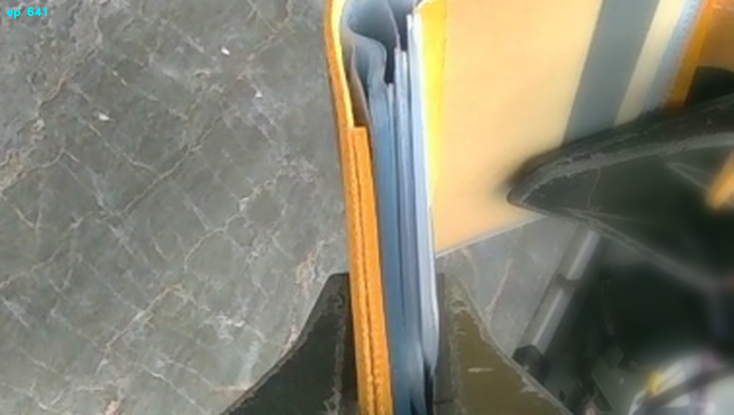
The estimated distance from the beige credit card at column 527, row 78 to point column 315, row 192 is 9.6 in.
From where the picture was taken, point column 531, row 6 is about 5.3 in away.
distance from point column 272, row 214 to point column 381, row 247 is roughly 10.5 in
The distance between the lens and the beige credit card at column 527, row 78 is 6.0 in.
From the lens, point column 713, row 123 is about 6.9 in away.
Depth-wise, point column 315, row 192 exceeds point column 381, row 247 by 11.2 in.
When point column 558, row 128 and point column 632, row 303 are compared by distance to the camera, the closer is point column 558, row 128.
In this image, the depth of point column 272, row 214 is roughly 14.4 in.
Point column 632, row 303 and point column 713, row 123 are 13.1 in apart.
